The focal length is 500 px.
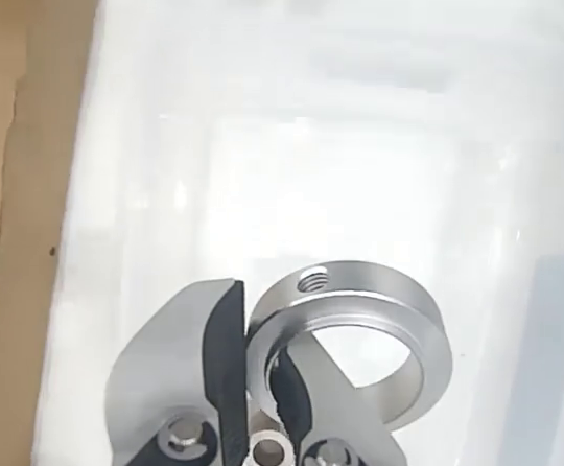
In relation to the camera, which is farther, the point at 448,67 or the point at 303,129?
the point at 303,129

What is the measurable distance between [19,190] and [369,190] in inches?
7.42

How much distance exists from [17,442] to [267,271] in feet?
0.615

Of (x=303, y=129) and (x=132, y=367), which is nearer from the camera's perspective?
(x=132, y=367)

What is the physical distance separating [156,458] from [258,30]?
0.273 m

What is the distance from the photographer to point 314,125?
0.302 metres

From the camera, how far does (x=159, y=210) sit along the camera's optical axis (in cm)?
30.5

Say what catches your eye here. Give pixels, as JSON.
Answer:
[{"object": "steel collar ring", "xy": [354, 329]}]

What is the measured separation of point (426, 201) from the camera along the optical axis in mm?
296

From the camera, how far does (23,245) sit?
26.2cm

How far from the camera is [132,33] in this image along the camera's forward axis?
0.309 metres

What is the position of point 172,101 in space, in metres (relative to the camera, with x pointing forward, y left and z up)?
(0.307, 0.064, 0.076)

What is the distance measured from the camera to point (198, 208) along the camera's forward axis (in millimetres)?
304

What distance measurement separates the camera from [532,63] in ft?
0.734

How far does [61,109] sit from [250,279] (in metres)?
0.141

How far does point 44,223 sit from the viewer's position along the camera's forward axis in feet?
0.927

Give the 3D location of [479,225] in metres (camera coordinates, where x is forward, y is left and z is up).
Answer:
(0.294, -0.113, 0.004)

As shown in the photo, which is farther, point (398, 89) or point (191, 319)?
point (398, 89)
